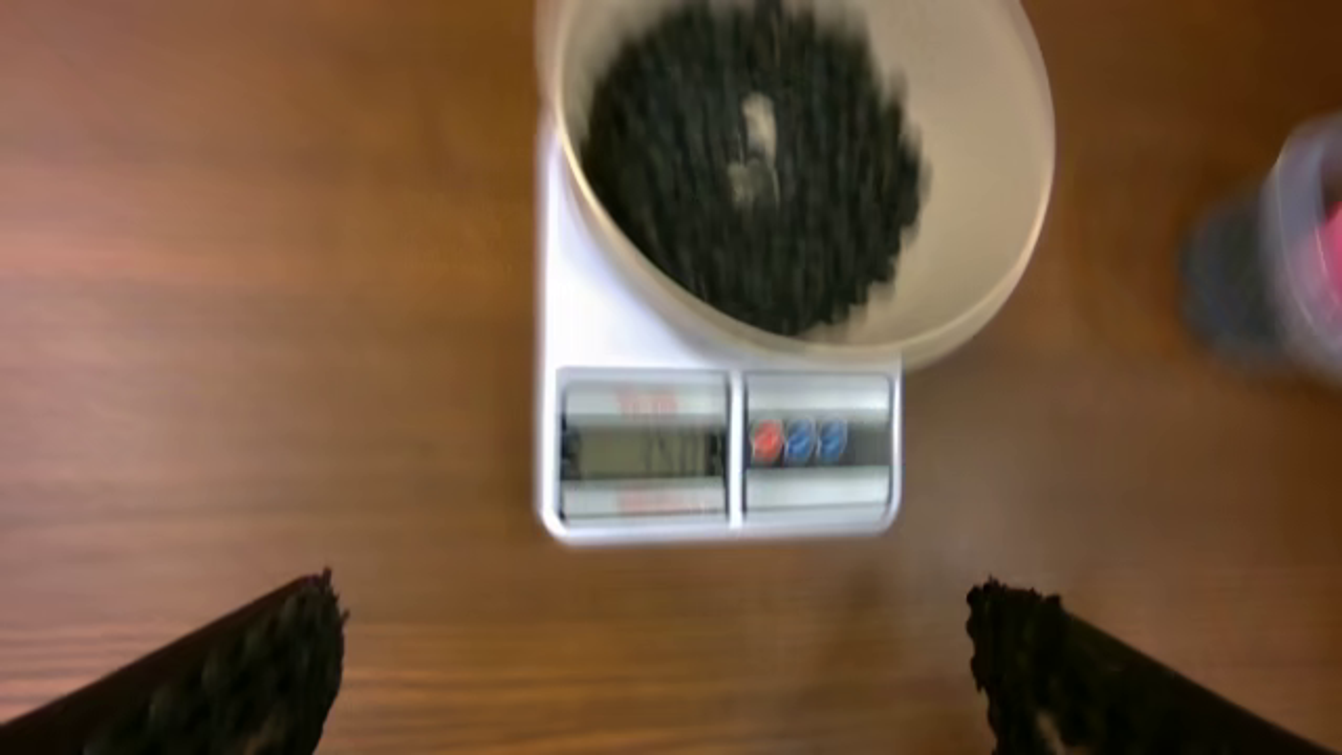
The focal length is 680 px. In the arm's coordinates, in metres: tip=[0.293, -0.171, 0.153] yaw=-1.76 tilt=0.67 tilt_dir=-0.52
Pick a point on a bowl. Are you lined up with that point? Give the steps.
Bowl: at (953, 45)
Going straight down, the gripper lands at: (561, 544)
Error right in the image ≈ 0.125 m
Error up in the image ≈ 0.175 m
Image right, in the arm's axes = (cos(yaw), sin(yaw)) = (cos(-1.76), sin(-1.76)) = (-0.188, -0.982)
Image up, in the arm's axes = (-sin(yaw), cos(yaw)) = (0.982, -0.188)
Move = error right × image right + error up × image up = 0.125 × (-0.188, -0.982) + 0.175 × (0.982, -0.188) = (0.148, -0.156) m
Target = tip + move = (0.293, -0.171) + (0.148, -0.156) = (0.441, -0.327) m
Distance to move = √(0.148² + (-0.156)²) = 0.215 m
Lined up (within 0.02 m)? 0.215 ≥ 0.02, so no
